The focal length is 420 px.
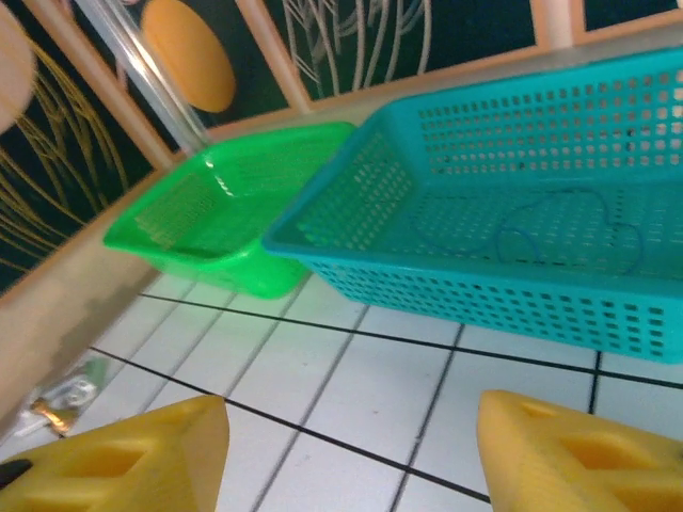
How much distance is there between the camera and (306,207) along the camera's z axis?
0.41 meters

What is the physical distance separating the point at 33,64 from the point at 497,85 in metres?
0.63

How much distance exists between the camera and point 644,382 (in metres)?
0.26

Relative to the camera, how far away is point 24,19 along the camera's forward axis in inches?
22.91

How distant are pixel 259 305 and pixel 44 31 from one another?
1.696 feet

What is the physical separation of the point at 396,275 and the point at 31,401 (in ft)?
1.57

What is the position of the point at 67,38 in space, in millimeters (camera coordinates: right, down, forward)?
(-408, -331, 623)

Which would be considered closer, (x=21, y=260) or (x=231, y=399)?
(x=231, y=399)

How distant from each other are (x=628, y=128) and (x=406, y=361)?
28.2cm

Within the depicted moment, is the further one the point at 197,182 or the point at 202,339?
the point at 197,182

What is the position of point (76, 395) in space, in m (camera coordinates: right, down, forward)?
(-0.312, 0.159, 0.491)

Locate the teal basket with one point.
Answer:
[458, 287]

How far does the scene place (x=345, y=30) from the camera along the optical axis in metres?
0.51

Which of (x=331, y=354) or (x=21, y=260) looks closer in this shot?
(x=331, y=354)

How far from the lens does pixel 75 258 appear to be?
64.4cm

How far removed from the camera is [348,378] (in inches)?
14.22

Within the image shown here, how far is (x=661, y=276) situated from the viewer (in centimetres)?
30.5

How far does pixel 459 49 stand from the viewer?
1.521 ft
